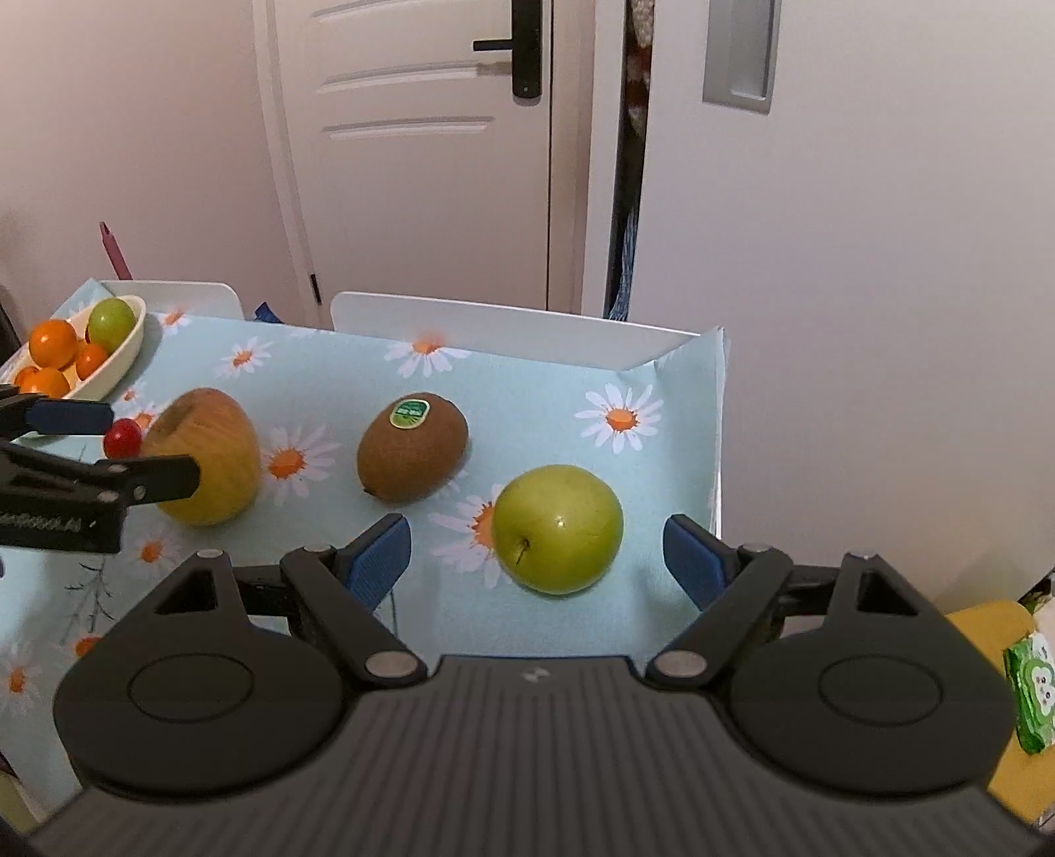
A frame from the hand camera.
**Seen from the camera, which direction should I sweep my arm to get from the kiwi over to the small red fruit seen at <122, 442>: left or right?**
Left.

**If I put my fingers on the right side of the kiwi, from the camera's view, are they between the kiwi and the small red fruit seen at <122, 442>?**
No.

